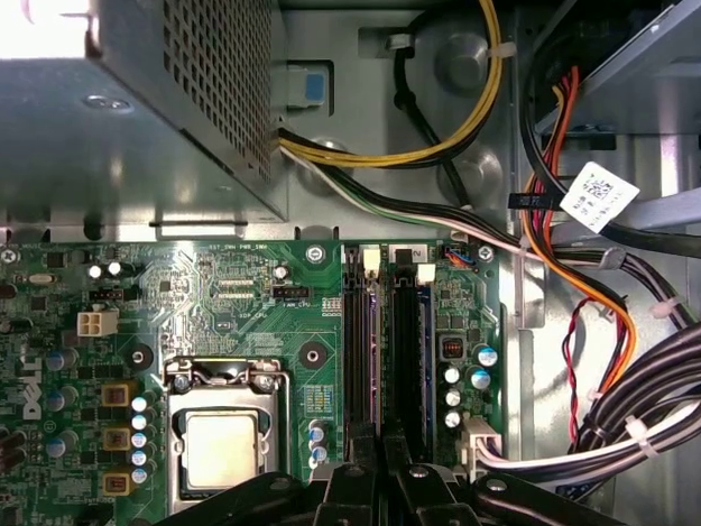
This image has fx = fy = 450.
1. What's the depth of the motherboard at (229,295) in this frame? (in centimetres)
I'd say 19.0 centimetres.
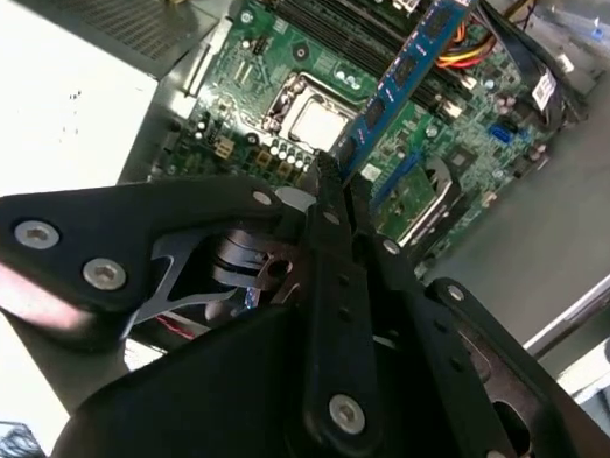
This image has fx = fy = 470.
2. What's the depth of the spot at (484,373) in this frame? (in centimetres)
I'd say 10.5 centimetres.
